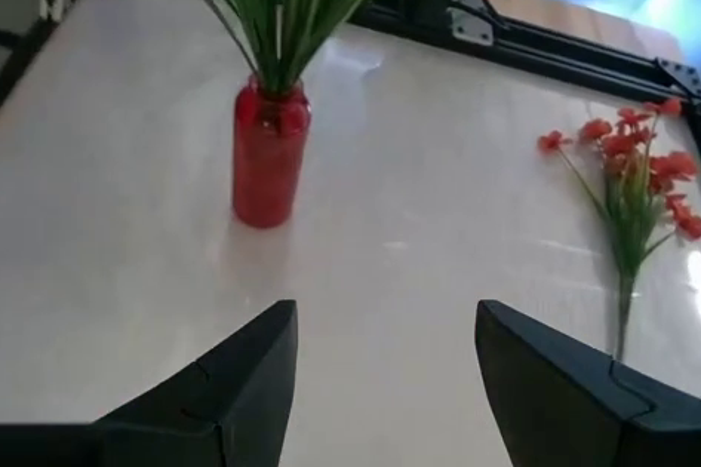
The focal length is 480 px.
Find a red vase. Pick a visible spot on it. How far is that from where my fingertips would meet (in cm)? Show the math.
Where the fingertips would meet: pixel (399, 324), depth ≈ 10.9 cm
Red vase: pixel (270, 150), depth ≈ 32.4 cm
Forward = object depth − fingertip depth = 32.4 − 10.9 = 21.5 cm
Right of the fingertips ≈ -6.6 cm
Down from the fingertips ≈ -8.0 cm
Total distance = √(forward² + right² + down²) = √(21.5² + (-6.6)² + (-8.0)²) = 23.9 cm
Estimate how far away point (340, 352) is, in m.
0.36
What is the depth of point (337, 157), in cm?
45.1
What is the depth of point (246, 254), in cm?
38.3
